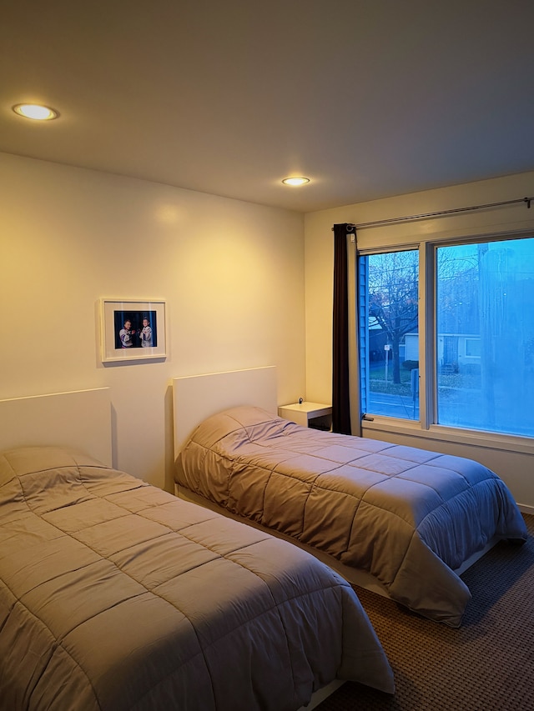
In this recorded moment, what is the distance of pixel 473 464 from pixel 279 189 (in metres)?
2.44

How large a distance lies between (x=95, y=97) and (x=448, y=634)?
2948 mm

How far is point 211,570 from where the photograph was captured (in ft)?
6.30

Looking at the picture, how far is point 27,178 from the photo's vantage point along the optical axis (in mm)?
3102

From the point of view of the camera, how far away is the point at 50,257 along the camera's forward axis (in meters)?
3.22

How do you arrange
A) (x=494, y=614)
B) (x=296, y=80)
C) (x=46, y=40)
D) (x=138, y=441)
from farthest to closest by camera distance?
(x=138, y=441)
(x=494, y=614)
(x=296, y=80)
(x=46, y=40)

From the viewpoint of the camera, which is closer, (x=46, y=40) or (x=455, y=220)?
(x=46, y=40)

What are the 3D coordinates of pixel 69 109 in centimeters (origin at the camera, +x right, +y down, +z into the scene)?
(-92, -115, 240)

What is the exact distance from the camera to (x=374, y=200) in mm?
4453

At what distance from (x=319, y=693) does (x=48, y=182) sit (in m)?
3.11

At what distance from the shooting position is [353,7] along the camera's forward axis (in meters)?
1.66

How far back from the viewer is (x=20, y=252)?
3094 mm

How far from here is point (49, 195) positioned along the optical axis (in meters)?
3.20

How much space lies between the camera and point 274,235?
15.4 feet

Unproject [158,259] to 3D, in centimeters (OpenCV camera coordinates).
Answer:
(-80, -71, 378)

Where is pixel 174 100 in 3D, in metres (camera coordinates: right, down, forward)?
(-0.42, -1.15, 2.32)

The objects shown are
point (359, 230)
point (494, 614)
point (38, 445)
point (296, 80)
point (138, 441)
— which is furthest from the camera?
point (359, 230)

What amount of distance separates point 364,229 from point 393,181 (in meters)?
0.76

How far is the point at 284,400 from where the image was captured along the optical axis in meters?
4.87

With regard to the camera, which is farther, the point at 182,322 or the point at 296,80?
the point at 182,322

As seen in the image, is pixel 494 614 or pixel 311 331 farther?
pixel 311 331

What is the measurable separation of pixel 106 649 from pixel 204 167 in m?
2.80

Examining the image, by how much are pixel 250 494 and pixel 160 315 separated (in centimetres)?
147
